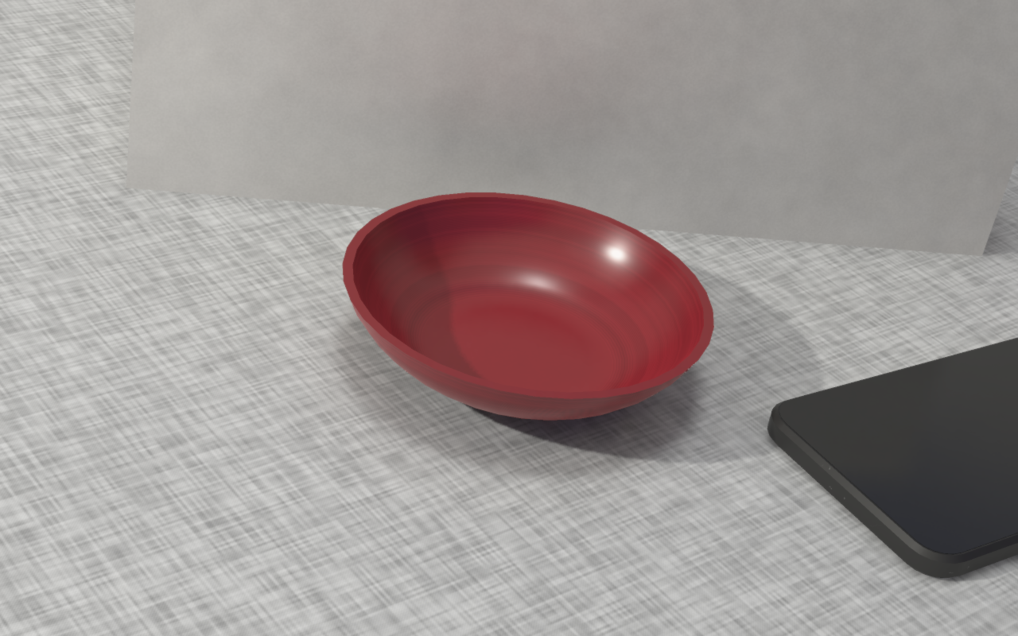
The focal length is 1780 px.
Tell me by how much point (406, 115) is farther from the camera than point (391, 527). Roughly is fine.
12 cm.
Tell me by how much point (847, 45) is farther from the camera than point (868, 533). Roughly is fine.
9 cm.
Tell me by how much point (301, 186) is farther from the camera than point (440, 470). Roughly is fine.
11 cm.
